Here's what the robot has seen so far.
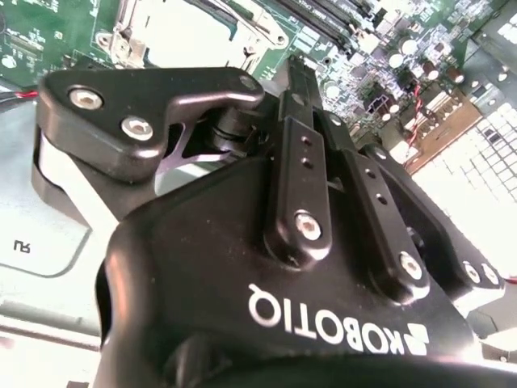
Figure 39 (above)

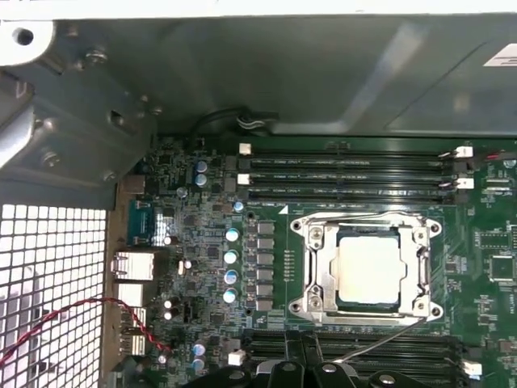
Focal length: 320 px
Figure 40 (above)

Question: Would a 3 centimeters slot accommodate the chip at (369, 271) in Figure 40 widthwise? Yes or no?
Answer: no

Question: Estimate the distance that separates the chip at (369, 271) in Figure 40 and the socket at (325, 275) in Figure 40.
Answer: 2.8 centimeters

